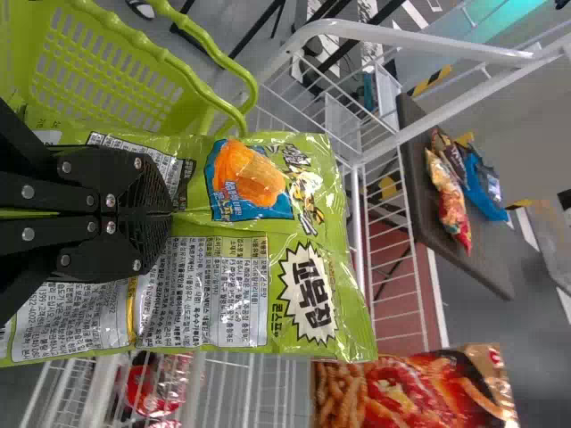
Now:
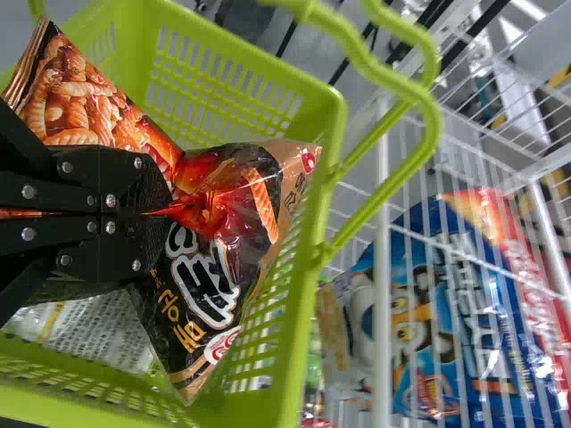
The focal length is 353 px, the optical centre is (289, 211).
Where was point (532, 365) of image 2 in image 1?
hidden
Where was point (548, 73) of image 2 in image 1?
[413, 83]
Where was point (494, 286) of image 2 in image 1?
hidden
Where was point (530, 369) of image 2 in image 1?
hidden
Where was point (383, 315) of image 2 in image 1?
hidden
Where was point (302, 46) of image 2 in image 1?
[206, 11]
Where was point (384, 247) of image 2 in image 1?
hidden
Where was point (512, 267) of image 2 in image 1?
hidden
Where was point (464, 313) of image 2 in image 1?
hidden
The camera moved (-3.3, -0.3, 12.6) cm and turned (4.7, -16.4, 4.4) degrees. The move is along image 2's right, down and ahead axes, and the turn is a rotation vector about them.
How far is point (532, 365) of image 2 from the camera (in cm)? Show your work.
In image 1: hidden, so can't triangulate
Depth ≈ 34.8 cm
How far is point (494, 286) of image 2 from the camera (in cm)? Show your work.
In image 1: hidden, so can't triangulate
Depth ≈ 38.4 cm
